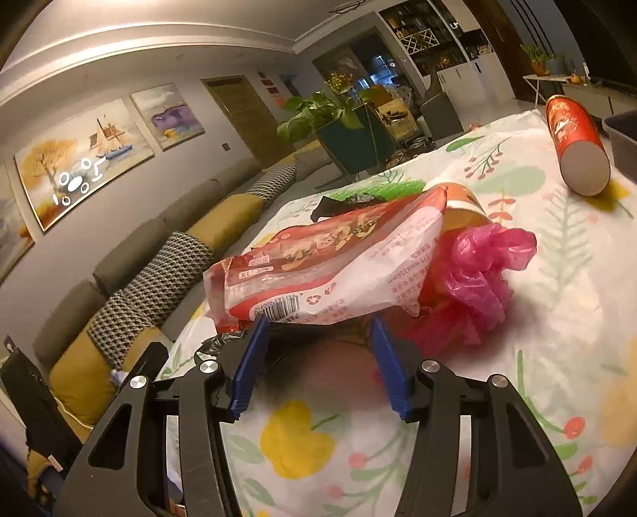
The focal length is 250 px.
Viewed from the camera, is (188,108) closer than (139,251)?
No

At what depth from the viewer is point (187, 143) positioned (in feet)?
6.46

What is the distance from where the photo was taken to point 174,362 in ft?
1.11

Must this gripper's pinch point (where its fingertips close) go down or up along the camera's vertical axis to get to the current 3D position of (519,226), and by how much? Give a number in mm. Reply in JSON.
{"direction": "up", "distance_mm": 65}

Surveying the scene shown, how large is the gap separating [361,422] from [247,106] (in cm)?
360.5

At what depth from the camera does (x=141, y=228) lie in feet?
4.63

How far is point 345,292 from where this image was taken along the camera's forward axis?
0.13 m

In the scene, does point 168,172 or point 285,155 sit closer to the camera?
point 168,172

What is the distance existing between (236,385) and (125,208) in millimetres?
2027

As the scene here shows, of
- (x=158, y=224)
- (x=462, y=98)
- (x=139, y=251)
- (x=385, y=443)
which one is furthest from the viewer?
(x=462, y=98)

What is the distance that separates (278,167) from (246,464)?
2.42 metres

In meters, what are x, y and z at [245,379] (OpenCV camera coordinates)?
(-0.026, 0.043, 0.079)

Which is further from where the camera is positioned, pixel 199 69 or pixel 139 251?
pixel 199 69

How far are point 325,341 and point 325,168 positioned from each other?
187.5 centimetres

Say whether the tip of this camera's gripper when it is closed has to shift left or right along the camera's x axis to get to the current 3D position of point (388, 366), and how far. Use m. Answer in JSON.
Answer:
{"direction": "right", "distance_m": 0.026}

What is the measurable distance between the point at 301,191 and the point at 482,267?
5.577 ft

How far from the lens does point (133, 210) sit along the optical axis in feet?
4.87

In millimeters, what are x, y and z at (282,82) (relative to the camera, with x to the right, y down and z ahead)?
(-650, -3236, 3573)

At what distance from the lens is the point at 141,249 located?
130.3 centimetres

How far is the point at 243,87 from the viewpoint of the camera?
109.47 inches

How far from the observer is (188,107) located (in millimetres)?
1989

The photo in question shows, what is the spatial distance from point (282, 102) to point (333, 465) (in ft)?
14.27

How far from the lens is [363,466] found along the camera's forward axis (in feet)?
0.37

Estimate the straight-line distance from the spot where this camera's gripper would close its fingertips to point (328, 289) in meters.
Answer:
0.02

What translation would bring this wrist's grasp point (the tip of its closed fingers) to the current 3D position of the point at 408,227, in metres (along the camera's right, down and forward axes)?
(0.049, -0.055, 0.001)

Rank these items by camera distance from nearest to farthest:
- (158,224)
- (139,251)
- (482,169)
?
1. (482,169)
2. (139,251)
3. (158,224)

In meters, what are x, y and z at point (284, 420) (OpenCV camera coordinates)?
(-0.028, 0.134, 0.175)
